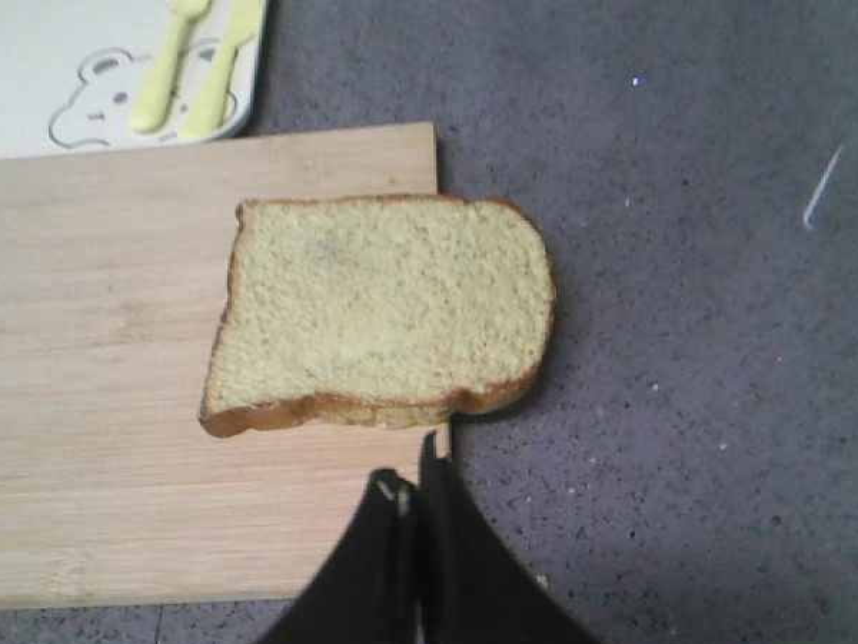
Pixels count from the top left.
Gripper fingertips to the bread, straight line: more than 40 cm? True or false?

false

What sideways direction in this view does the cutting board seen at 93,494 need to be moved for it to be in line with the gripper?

right

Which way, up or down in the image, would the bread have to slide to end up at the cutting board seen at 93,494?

down

